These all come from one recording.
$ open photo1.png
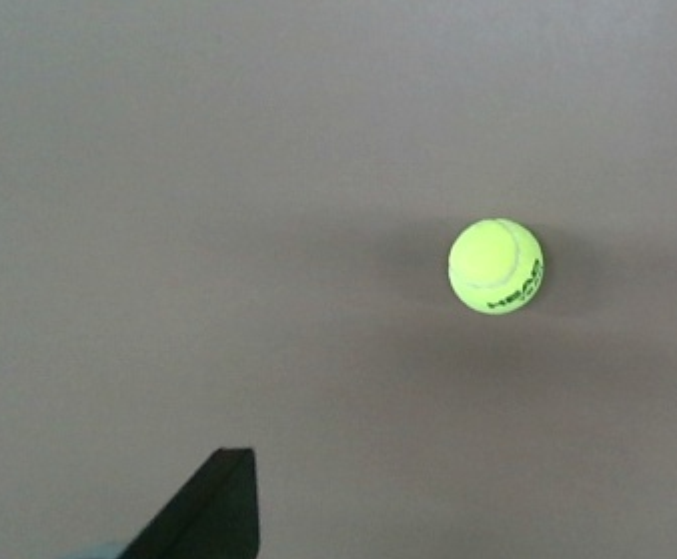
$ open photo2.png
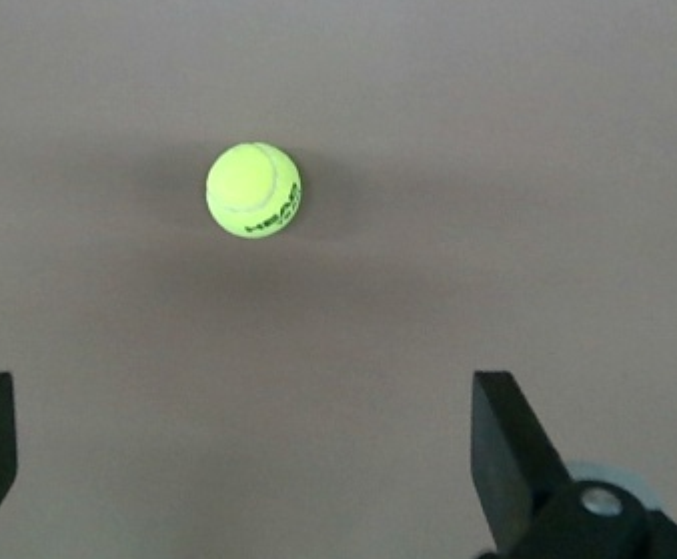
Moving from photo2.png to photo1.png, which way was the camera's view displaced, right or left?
Left
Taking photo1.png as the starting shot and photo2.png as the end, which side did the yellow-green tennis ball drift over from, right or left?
Right
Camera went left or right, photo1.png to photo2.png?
Right
